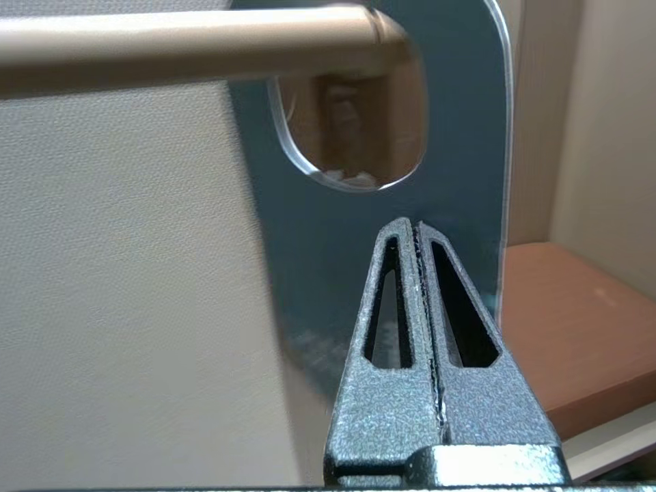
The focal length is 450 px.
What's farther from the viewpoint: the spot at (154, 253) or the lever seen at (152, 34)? spot at (154, 253)
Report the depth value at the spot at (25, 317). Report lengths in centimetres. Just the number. 19.4
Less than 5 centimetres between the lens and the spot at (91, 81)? no
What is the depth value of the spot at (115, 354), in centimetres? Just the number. 21.1
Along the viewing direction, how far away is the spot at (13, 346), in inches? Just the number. 7.7
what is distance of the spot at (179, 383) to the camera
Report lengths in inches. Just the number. 8.9
